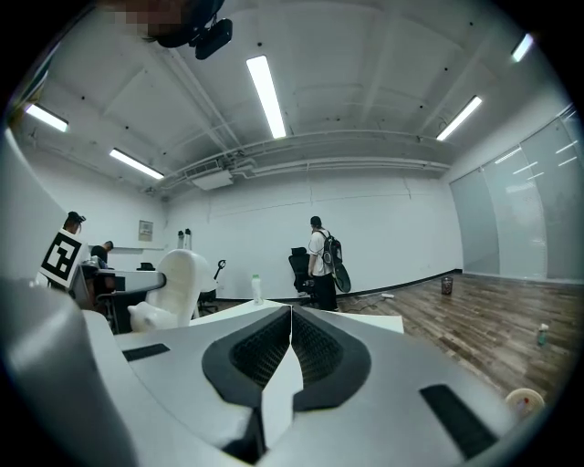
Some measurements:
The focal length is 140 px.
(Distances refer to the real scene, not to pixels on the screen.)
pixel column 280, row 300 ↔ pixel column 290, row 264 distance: 0.88m
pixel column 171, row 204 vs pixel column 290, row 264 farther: pixel column 171, row 204
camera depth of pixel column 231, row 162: 2.56m
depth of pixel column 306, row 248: 2.80m
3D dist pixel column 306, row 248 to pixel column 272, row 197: 1.35m
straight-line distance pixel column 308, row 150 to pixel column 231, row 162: 1.71m
